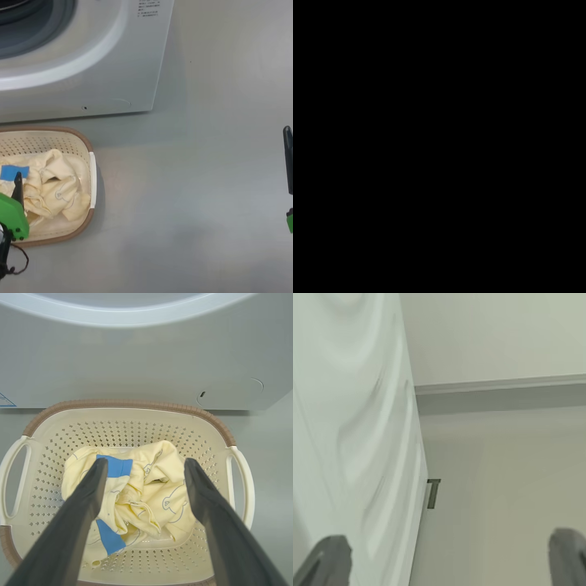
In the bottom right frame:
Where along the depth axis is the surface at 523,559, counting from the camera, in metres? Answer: 0.683 metres
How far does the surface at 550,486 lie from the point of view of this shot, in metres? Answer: 0.806 metres
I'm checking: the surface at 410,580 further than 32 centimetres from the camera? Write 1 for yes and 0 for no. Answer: 1
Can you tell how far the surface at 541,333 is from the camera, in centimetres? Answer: 92.0 centimetres
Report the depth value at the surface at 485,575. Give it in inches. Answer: 26.2 inches
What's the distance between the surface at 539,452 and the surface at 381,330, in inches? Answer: 16.7 inches
